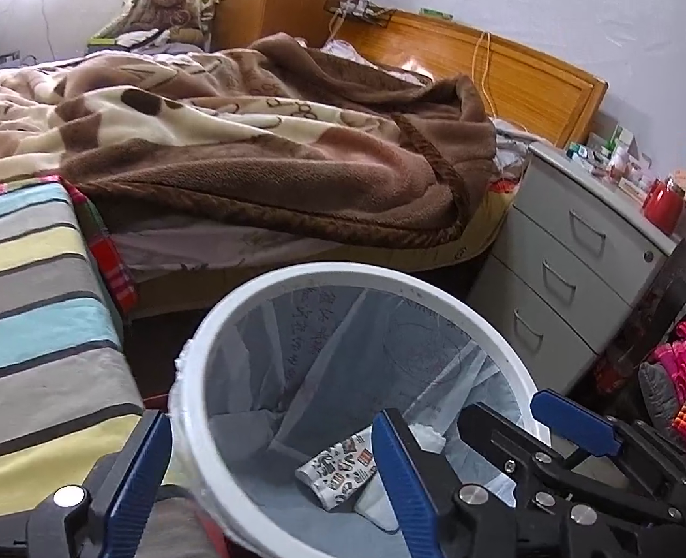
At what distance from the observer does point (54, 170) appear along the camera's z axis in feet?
1.429

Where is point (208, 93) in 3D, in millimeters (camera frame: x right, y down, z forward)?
(-296, -445, 836)

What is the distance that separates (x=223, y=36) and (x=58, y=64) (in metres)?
1.216

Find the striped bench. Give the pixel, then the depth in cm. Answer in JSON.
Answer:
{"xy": [19, 349], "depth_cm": 18.0}

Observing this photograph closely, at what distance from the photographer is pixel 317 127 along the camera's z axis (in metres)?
0.769

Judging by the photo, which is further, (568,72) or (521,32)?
(521,32)

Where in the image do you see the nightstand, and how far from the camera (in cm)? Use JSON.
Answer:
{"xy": [580, 252], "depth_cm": 76.5}

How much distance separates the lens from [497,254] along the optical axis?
3.110 feet

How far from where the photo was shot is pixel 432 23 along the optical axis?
54.10 inches

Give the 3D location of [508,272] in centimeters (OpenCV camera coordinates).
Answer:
(40.9, -2.2, 92.9)

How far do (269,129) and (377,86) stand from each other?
401 millimetres

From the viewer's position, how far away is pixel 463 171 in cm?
74.4

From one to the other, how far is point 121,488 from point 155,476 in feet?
0.073

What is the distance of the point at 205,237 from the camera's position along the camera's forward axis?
1.645 feet

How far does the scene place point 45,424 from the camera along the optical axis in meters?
0.154

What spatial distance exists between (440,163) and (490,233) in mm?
251

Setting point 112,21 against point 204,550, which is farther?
point 112,21

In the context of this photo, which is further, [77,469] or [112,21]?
[112,21]

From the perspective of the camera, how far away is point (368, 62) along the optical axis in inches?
60.51
